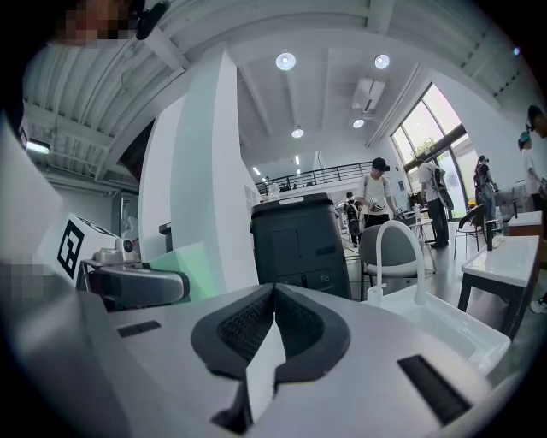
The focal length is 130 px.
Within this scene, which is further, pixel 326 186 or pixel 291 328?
pixel 326 186

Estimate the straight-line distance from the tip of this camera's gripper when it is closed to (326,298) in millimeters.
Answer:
52

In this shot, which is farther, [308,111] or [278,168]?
[278,168]

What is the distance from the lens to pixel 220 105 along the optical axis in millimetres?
443

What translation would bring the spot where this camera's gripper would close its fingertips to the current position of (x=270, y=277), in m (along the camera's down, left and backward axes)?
(0.281, 0.018, -0.594)

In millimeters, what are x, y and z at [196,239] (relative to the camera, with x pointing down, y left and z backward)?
(62, 236, -350)

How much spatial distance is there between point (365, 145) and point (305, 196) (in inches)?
301.37

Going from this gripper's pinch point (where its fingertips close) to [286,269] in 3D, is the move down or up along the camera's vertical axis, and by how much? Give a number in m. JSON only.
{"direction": "down", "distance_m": 0.229}

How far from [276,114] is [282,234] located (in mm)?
5798

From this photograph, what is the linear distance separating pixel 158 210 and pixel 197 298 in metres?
1.25

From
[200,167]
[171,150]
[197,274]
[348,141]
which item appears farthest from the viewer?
[348,141]

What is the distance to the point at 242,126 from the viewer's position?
15.894 ft

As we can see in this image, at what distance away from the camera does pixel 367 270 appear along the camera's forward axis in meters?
0.87

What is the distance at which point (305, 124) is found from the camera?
4.99 metres

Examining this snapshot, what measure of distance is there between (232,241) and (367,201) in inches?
75.15

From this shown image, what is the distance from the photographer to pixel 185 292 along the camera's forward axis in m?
0.09

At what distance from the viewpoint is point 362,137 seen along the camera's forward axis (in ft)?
17.02

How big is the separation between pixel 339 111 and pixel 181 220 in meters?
6.53

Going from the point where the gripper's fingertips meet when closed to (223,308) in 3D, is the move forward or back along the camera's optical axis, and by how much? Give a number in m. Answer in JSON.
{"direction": "back", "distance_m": 0.045}

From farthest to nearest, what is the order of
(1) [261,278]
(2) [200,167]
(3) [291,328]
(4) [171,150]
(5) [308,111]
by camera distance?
1. (5) [308,111]
2. (4) [171,150]
3. (1) [261,278]
4. (2) [200,167]
5. (3) [291,328]

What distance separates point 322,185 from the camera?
584.2cm

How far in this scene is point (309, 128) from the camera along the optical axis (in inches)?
206.61

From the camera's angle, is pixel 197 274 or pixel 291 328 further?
pixel 197 274

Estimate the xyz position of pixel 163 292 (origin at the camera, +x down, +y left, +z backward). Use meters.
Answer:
(0.061, 0.094, -0.080)

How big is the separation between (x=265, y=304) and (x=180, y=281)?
0.07m

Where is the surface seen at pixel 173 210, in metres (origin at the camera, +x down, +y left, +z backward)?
(-0.029, 0.354, -0.380)

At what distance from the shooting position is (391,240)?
1.942 ft
